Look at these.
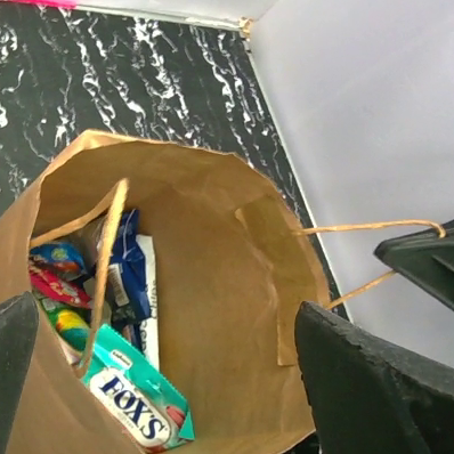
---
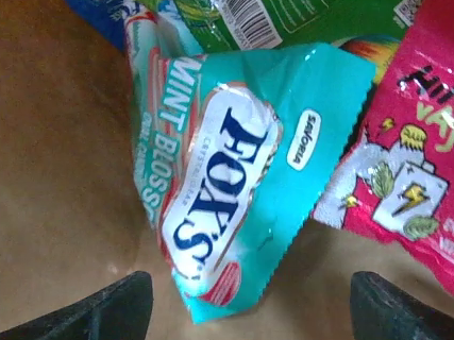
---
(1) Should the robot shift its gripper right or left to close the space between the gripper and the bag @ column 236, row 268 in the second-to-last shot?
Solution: right
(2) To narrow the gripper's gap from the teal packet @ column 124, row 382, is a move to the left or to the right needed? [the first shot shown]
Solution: left
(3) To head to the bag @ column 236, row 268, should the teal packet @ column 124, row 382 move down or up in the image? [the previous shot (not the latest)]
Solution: up
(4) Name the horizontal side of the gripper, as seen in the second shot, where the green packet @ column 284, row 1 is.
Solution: right
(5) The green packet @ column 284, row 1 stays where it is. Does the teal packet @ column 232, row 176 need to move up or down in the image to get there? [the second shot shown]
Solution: up
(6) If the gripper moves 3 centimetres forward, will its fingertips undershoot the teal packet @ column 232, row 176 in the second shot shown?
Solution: Yes
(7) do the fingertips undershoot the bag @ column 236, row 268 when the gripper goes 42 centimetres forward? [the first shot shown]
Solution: No
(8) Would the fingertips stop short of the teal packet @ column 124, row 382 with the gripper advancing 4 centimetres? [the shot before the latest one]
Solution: Yes
